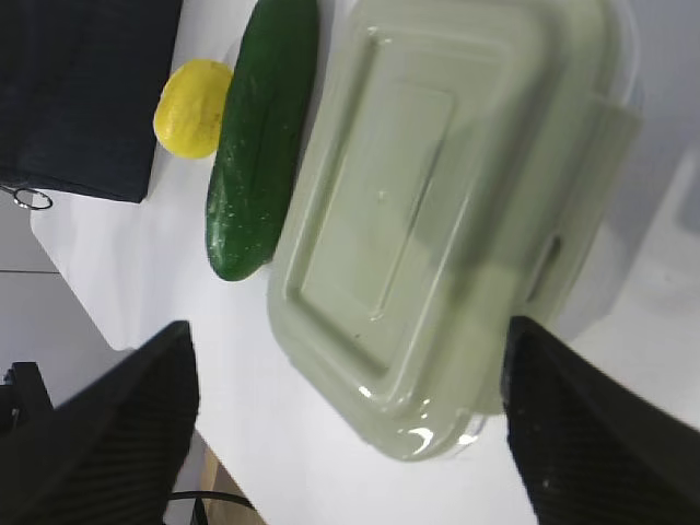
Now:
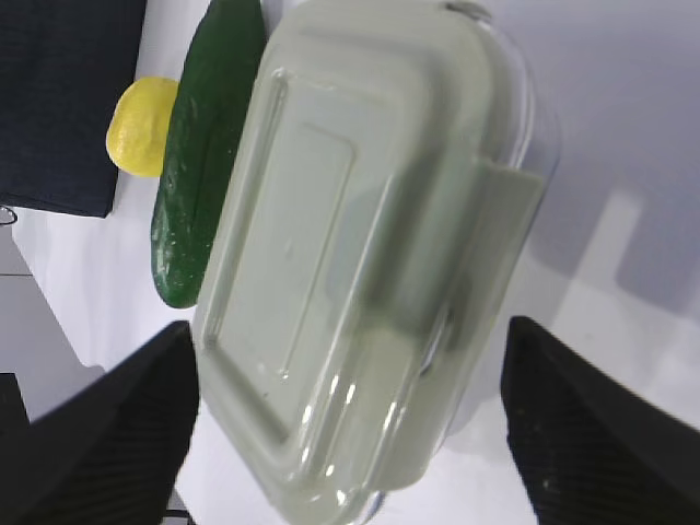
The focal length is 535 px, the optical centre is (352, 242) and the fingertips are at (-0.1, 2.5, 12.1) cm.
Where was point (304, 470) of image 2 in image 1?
[403, 401]
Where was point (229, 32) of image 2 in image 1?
[287, 12]
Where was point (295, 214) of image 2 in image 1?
[389, 165]
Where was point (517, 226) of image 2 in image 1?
[617, 165]
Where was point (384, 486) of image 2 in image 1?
[485, 410]
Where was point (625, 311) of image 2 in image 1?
[697, 253]
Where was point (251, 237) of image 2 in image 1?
[338, 191]
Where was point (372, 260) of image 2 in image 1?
[478, 197]
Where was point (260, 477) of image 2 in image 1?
[352, 413]
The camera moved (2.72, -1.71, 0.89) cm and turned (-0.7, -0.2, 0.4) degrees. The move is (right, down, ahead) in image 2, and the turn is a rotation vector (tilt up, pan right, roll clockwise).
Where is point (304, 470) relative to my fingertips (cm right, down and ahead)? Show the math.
Match in image 1: (403, 401)
Lens distortion: small
Without the rotation = (403, 401) rotated by (0.7, 0.2, -0.4) degrees = (406, 394)
Parallax in x = 406 - 304 = 102 px
Pixels from centre = 406 - 352 = 54 px
Depth = (focal length * move right - pixels from centre * move ahead) / parallax = (535 * 2.72 - 54 * 0.89) / 102 = (1455.2 - 48.06) / 102 = 1407.14 / 102 = 13.8 cm
Right of the camera = (x - centre x) * depth / focal length = (304 - 352) * 13.8 / 535 = -1.2 cm
Down from the camera = (y - centre y) * depth / focal length = (470 - 242) * 13.8 / 535 = 5.9 cm
Offset = (right, down, depth) - fingertips = (-1.2, 5.9, 13.8) - (-0.1, 2.5, 12.1) = (-1.1, 3.4, 1.7) cm
Between the fingers? no
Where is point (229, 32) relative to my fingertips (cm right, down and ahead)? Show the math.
Match in image 1: (287, 12)
Lens distortion: small
Without the rotation = (287, 12) rotated by (0.7, 0.2, -0.4) degrees = (287, 5)
Parallax in x = 287 - 229 = 58 px
Pixels from centre = 287 - 352 = -65 px
Depth = (focal length * move right - pixels from centre * move ahead) / parallax = (535 * 2.72 - (-65) * 0.89) / 58 = (1455.2 - (-57.85)) / 58 = 1513.05 / 58 = 26.1 cm
Right of the camera = (x - centre x) * depth / focal length = (229 - 352) * 26.1 / 535 = -6.0 cm
Down from the camera = (y - centre y) * depth / focal length = (32 - 242) * 26.1 / 535 = -10.2 cm
Offset = (right, down, depth) - fingertips = (-6.0, -10.2, 26.1) - (-0.1, 2.5, 12.1) = (-5.9, -12.7, 14.0) cm
Between the fingers? no
